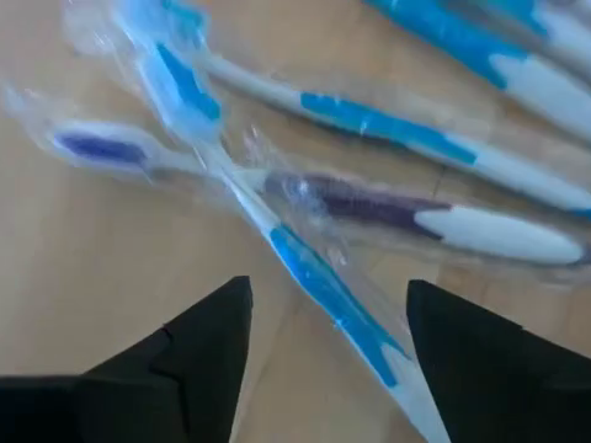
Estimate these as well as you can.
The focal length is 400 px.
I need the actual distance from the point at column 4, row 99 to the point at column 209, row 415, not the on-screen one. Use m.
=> 0.124 m
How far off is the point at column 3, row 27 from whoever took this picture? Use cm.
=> 13.0 cm
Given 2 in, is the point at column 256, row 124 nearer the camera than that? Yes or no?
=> no
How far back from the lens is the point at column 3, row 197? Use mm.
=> 127 mm
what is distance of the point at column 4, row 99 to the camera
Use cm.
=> 12.9 cm
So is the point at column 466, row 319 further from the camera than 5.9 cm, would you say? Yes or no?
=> yes
